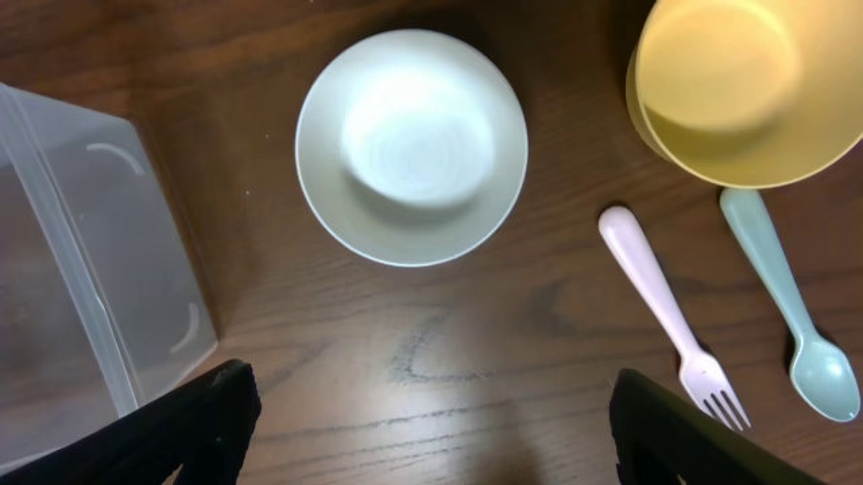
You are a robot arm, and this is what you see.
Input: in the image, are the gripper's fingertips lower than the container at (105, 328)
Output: yes
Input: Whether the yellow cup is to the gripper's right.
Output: yes
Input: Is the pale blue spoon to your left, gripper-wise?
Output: no
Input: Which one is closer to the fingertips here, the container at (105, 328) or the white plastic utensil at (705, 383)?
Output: the container
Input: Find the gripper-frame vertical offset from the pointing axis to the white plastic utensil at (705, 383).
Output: 4.9 inches down
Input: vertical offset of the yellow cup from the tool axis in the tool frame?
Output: 2.1 inches up
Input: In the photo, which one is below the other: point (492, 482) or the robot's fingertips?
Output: point (492, 482)
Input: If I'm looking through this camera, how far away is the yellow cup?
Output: 9.8 inches
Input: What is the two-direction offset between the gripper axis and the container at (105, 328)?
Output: 5.6 inches left, 1.7 inches down
